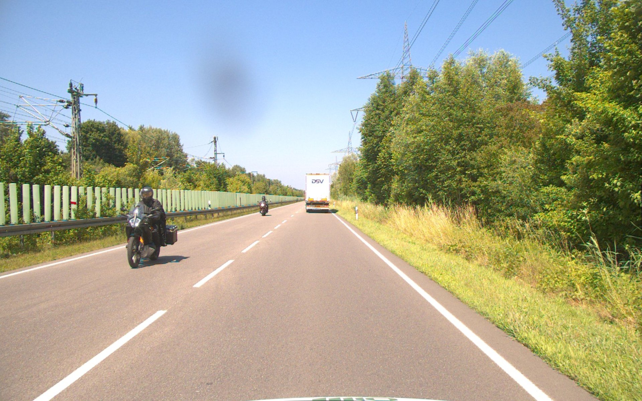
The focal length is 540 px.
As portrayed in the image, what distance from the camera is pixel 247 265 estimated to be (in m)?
12.4

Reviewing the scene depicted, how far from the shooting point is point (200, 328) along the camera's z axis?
6298 mm

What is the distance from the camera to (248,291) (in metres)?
8.89

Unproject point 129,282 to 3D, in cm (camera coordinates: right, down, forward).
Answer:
(-354, 147, 974)

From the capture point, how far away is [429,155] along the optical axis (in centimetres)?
2997

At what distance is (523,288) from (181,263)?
7695 mm

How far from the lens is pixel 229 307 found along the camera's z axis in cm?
766

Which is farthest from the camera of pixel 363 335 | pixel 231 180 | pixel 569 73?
pixel 231 180

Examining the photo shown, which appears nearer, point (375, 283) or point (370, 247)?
point (375, 283)

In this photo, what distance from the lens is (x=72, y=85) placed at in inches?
1473

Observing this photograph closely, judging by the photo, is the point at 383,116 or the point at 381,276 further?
the point at 383,116

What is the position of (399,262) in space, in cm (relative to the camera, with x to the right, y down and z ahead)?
(178, 153, 1320)

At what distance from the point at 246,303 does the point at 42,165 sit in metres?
19.7

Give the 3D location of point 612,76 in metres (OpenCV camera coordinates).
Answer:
(5.57, -2.25, 10.50)

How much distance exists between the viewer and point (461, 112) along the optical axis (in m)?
25.8

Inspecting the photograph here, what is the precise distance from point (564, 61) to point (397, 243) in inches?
281

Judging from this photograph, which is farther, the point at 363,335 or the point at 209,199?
the point at 209,199

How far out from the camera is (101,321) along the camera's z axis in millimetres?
6760

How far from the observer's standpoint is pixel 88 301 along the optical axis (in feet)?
26.3

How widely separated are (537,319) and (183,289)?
18.2 feet

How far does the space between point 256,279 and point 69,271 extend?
427cm

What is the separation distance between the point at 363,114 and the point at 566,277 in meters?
37.9

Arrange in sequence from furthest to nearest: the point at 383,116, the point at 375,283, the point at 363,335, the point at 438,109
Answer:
the point at 383,116, the point at 438,109, the point at 375,283, the point at 363,335
